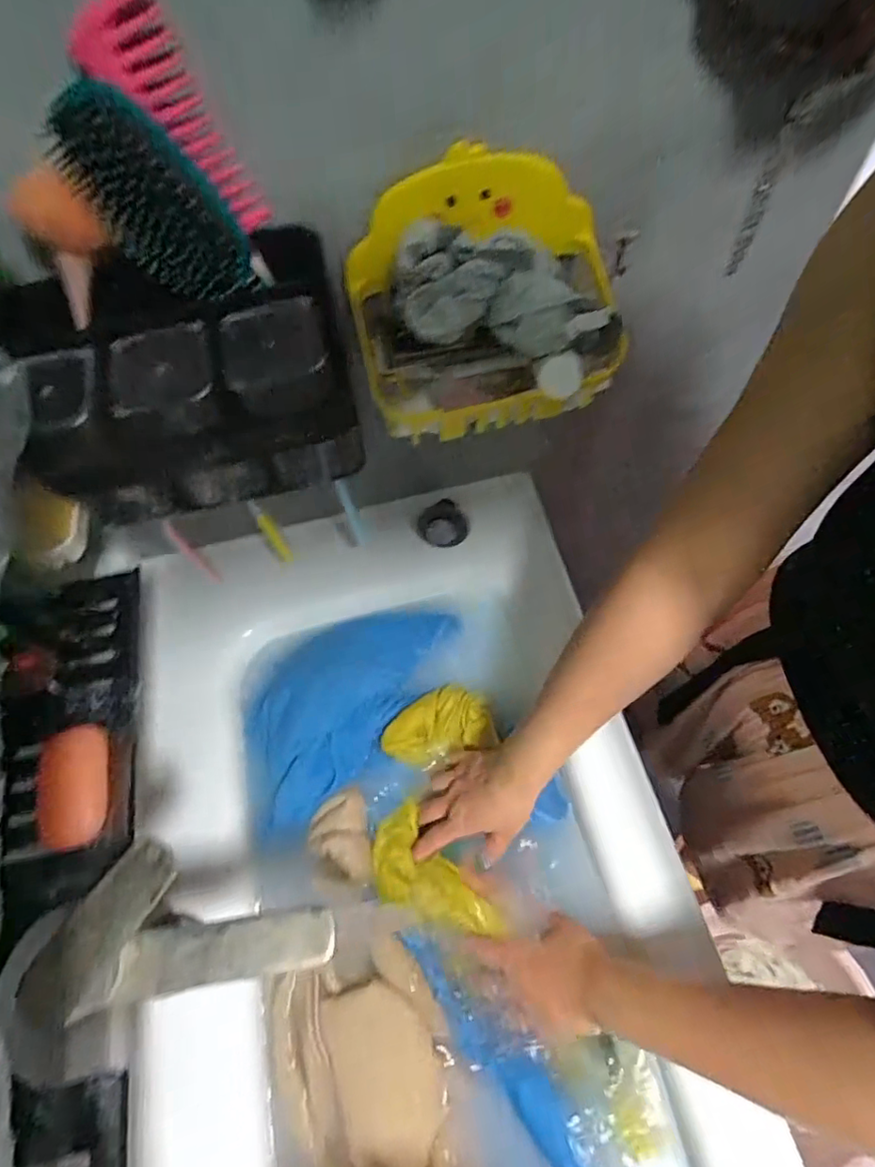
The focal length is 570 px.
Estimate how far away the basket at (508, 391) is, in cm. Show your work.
Endpoints: (456, 142), (531, 422)
True size ≈ 21.2 cm
Apparent size = √((531 - 456)² + (422 - 142)²) = 290 px
Distance = focal length × true size / apparent size = 570 × 21.2 / 290 = 41.7 cm
